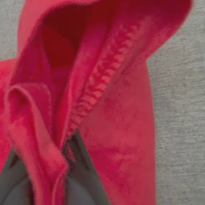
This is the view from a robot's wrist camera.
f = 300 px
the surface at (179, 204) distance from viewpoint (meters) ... 0.141
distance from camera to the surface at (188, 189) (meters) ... 0.141
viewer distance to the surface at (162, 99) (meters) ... 0.152
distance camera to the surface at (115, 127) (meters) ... 0.141
